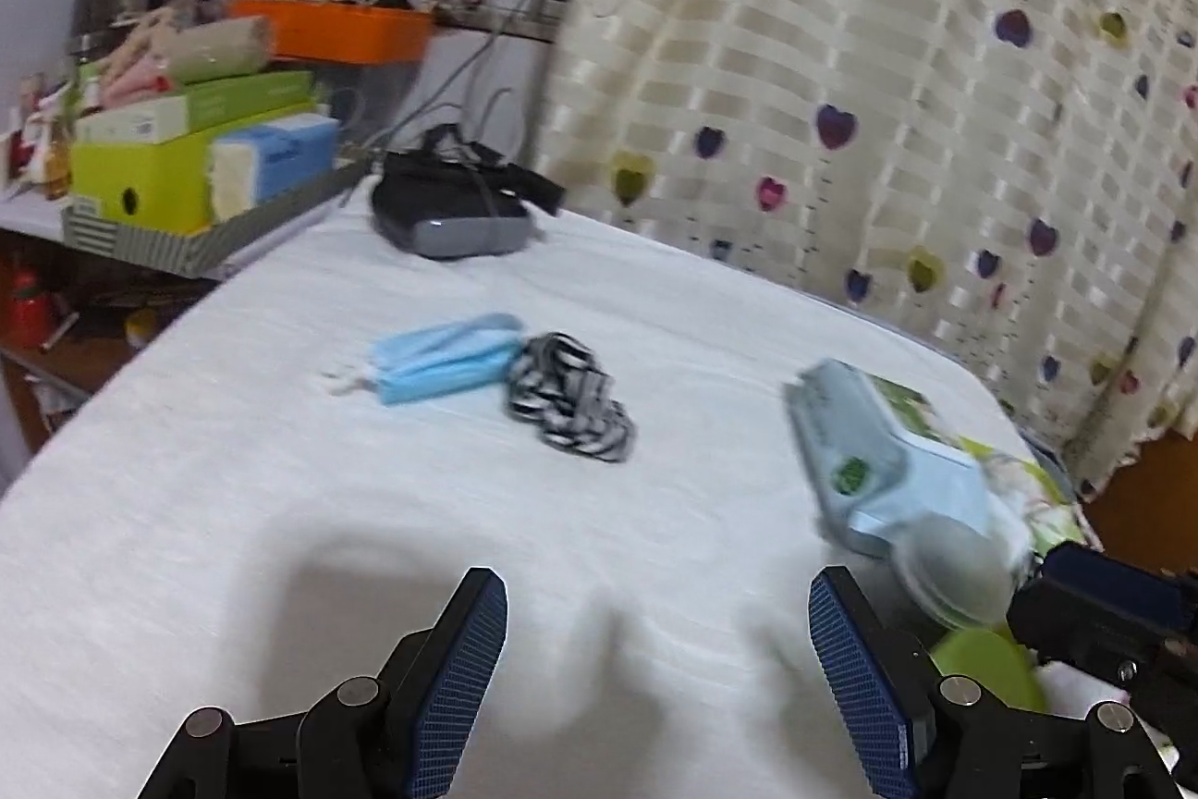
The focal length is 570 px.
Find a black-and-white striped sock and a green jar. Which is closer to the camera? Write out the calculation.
Black-and-white striped sock: at (573, 399), depth: about 29.7 cm
Green jar: at (989, 667), depth: about 18.9 cm
Comparison: 18.9 < 29.7
Closer: green jar
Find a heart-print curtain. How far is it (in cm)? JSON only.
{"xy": [934, 79], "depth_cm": 59.1}
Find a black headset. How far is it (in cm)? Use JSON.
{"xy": [453, 209], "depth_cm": 41.5}
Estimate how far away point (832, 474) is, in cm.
33.3
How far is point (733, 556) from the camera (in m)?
0.284
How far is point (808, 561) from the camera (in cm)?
29.7
